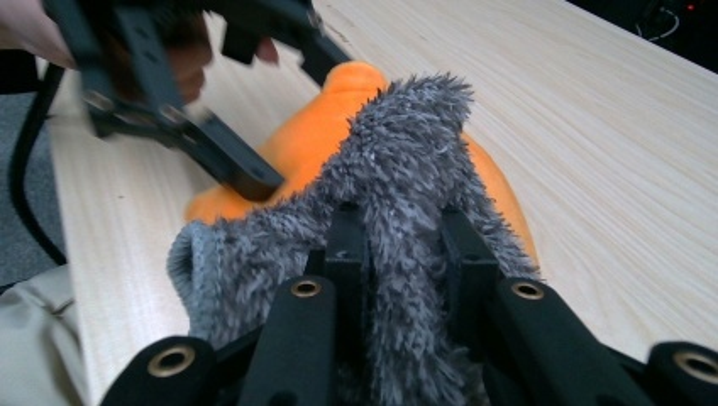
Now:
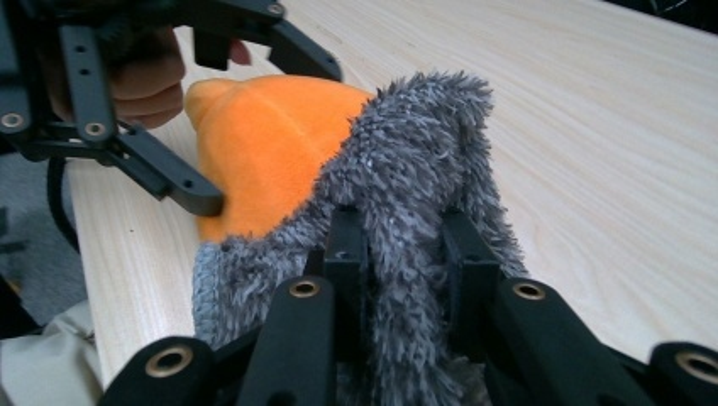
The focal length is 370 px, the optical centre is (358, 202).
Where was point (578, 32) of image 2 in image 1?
[585, 49]
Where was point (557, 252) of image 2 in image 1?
[562, 263]
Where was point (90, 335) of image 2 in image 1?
[59, 310]
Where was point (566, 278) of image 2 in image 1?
[569, 289]
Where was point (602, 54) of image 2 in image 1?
[607, 74]
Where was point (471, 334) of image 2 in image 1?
on the gripper
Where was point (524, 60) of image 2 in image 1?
[533, 69]
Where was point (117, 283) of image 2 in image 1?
[103, 252]
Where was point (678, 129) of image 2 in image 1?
[675, 155]
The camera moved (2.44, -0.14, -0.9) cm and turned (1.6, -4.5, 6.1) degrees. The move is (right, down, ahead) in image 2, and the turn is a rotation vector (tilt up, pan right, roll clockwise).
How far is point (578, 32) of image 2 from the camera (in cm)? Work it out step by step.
In image 1: (585, 49)
Lens distortion: small
Corrected for the turn = (585, 49) rotated by (-1.6, 4.5, -6.1) degrees = (606, 28)
Shift in x = 606 - 578 = 28 px
Pixels from centre = 606 - 358 = 248 px
Depth = (focal length * move right - pixels from centre * move ahead) / shift = (370 * 2.44 - 248 * (-0.9)) / 28 = (902.8 - (-223.2)) / 28 = 1126 / 28 = 40.2 cm
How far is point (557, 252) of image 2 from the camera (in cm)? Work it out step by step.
In image 1: (562, 263)
Lens distortion: small
Corrected for the turn = (562, 263) rotated by (-1.6, 4.5, -6.1) degrees = (609, 252)
Shift in x = 609 - 557 = 52 px
Pixels from centre = 609 - 358 = 251 px
Depth = (focal length * move right - pixels from centre * move ahead) / shift = (370 * 2.44 - 251 * (-0.9)) / 52 = (902.8 - (-225.9)) / 52 = 1128.7 / 52 = 21.7 cm
